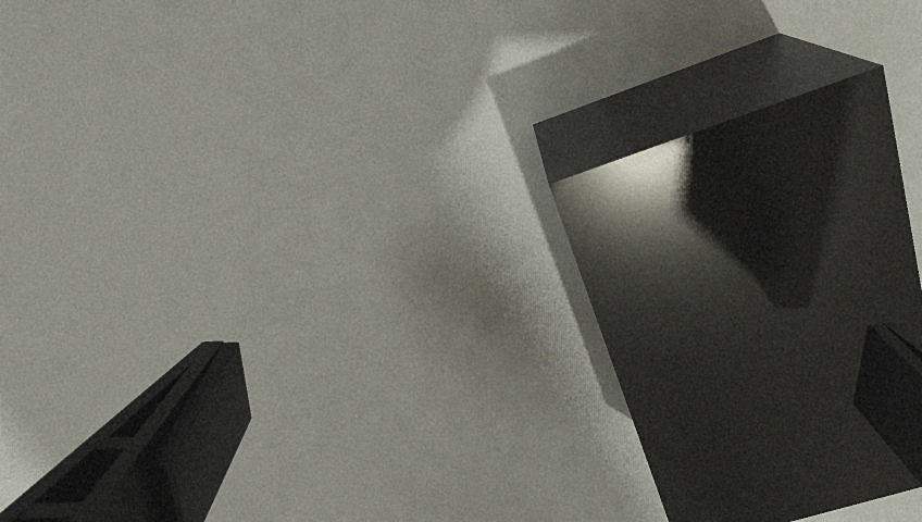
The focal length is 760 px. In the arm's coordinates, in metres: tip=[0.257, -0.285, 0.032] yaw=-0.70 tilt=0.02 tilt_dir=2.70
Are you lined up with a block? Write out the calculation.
Block: pixel (744, 272)
Where the gripper would land: (525, 218)
Offset right in the picture ≈ 0.035 m
Offset up in the picture ≈ 0.006 m (measured parallel to the ground, though from here the point appears below the landing spot)
Picture right, in the arm's axes = (cos(yaw), sin(yaw)) = (cos(-0.70), sin(-0.70)) = (0.765, -0.644)
Picture up, in the arm's axes = (-sin(yaw), cos(yaw)) = (0.644, 0.765)
Move = offset right × picture right + offset up × picture up = 0.035 × (0.765, -0.644) + 0.006 × (0.644, 0.765) = (0.031, -0.018) m
New position = tip + move = (0.257, -0.285) + (0.031, -0.018) = (0.288, -0.303) m
Distance to move = √(0.031² + (-0.018)²) = 0.036 m
Lined up (within 0.02 m)? 0.036 ≥ 0.02, so no
